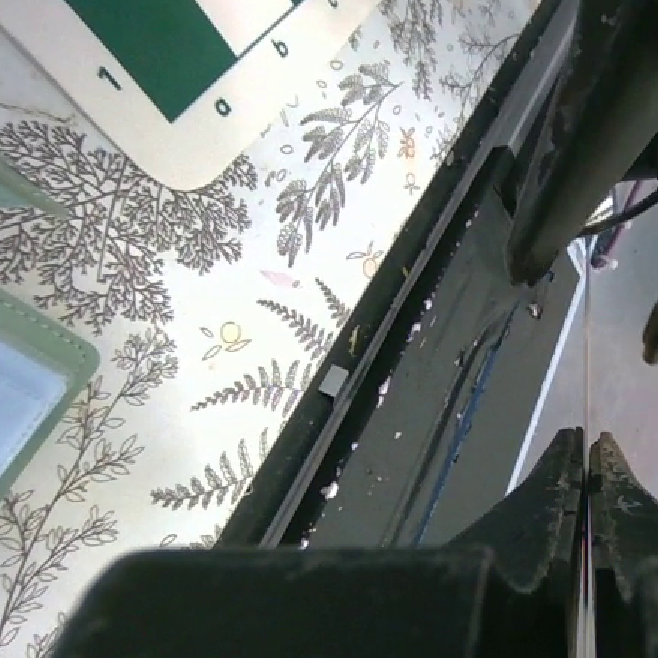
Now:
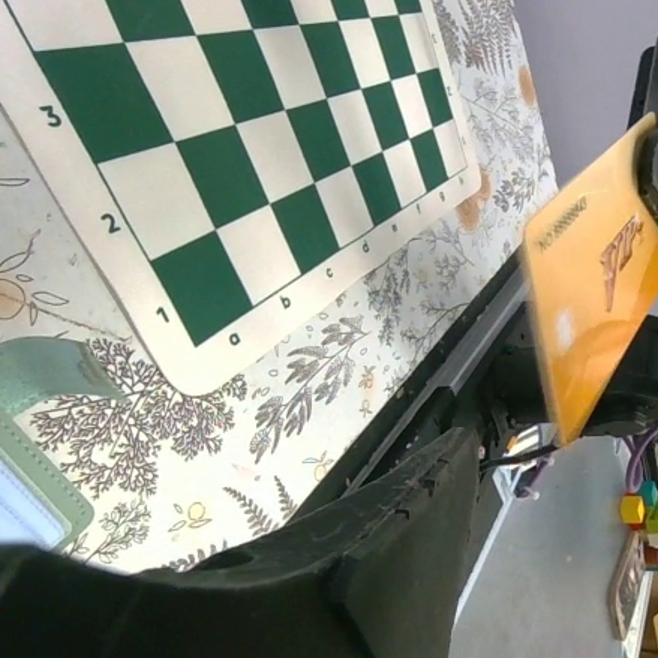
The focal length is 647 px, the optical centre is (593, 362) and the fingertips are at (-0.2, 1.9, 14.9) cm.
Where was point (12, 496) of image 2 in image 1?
out of view
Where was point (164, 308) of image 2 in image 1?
[107, 68]
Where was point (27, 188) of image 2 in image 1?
out of view
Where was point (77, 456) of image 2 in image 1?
[53, 285]
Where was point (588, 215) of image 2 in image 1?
out of view
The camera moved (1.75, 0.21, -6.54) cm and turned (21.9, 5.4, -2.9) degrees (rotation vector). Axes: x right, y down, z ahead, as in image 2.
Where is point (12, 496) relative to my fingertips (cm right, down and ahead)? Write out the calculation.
Same point in image 1: out of view, so can't triangulate
Estimated depth ≈ 19.0 cm
Right of the camera ≈ -17.3 cm
Down from the camera ≈ 4.0 cm
From the fingertips = (right, down, depth) - fingertips = (-17.3, 4.0, 19.0) - (-0.2, 1.9, 14.9) = (-17.1, 2.1, 4.1) cm
Is that point where the fingertips would close? no
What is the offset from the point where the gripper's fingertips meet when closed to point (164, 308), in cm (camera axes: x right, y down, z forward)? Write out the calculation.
Same point in image 1: (107, 68)
Lens distortion: small
Without the rotation = (107, 68) rotated by (-21.9, -5.4, 2.9) degrees = (70, 298)
Parallax in x = 70 - 164 = -94 px
Pixels from centre = 70 - 593 = -523 px
Depth = (focal length * move right - pixels from centre * move ahead) / parallax = (647 * 1.75 - (-523) * (-6.54)) / (-94) = (1132.25 - 3420.42) / (-94) = -2288.17 / (-94) = 24.3 cm
Right of the camera ≈ -16.3 cm
Down from the camera ≈ -2.1 cm
From the fingertips = (right, down, depth) - fingertips = (-16.3, -2.1, 24.3) - (-0.2, 1.9, 14.9) = (-16.1, -4.0, 9.4) cm
Is that point where the fingertips would close? no
